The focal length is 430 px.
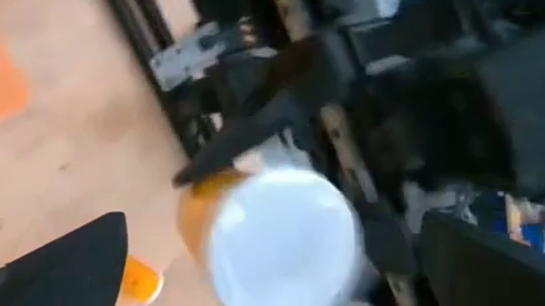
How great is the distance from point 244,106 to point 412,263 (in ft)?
0.333

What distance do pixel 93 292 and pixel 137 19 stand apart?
566 mm

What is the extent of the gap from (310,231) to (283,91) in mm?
70

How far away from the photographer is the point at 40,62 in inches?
18.18

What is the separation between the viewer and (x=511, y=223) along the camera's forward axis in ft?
14.452

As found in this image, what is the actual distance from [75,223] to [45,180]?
0.200 feet

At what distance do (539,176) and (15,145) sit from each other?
45.1cm

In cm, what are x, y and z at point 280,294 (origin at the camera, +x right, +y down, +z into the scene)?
(0.2, 3.8, 11.5)

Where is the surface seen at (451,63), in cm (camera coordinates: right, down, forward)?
(6.7, -3.3, 16.6)

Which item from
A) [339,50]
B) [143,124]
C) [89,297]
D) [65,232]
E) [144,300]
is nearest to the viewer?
[89,297]

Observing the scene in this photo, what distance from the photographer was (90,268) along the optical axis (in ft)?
0.273

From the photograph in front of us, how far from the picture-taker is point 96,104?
0.520 meters

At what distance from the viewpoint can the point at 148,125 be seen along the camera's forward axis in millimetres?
592

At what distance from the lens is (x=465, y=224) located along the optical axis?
9.8 centimetres

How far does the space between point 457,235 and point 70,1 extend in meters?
0.544

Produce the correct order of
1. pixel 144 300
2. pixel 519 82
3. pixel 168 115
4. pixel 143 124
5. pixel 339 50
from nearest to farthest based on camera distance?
pixel 519 82 < pixel 339 50 < pixel 144 300 < pixel 143 124 < pixel 168 115

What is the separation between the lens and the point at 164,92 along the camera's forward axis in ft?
2.009

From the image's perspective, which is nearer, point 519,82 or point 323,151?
point 519,82

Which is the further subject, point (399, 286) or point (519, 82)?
point (399, 286)

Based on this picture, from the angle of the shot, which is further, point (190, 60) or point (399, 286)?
point (190, 60)

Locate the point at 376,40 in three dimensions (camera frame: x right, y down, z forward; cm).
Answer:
(4.5, -5.0, 19.3)

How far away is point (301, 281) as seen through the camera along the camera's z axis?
0.385 ft

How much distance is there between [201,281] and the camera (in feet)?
2.097
